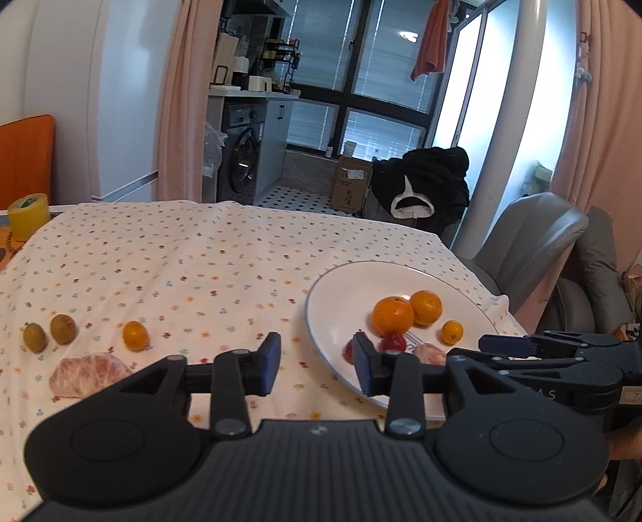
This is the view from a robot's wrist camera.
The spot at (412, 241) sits 0.510 metres from the camera.
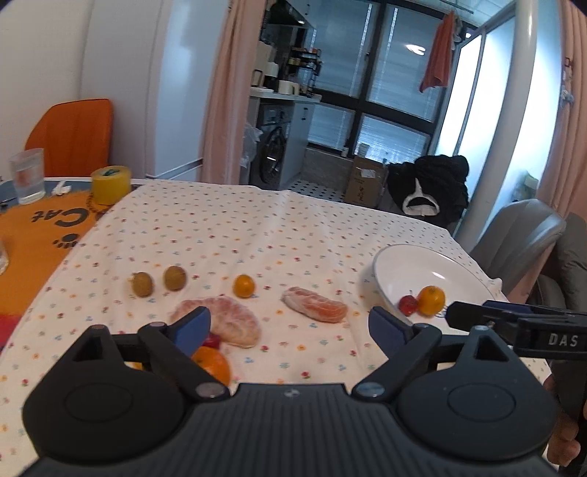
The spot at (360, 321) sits 0.284 metres from the camera.
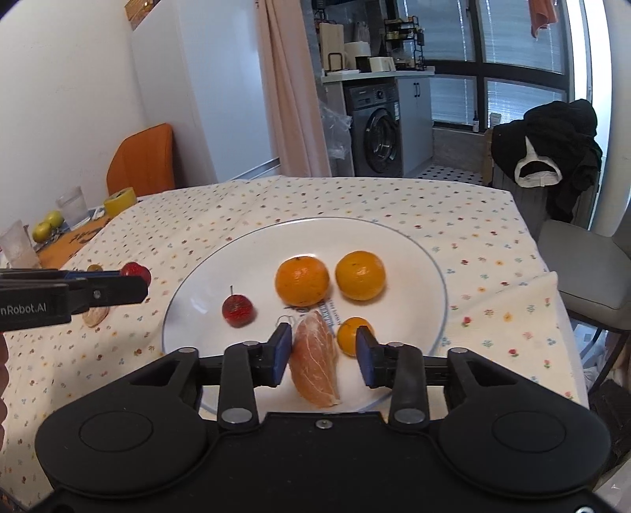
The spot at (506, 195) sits 0.365 metres from the camera.
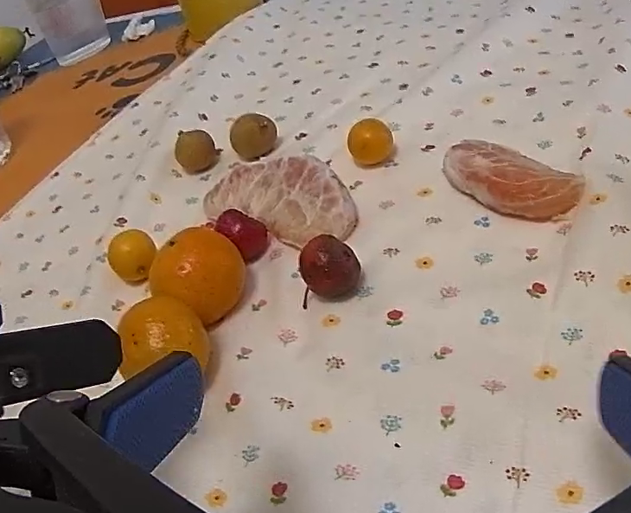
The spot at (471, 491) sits 0.182 metres from the camera.
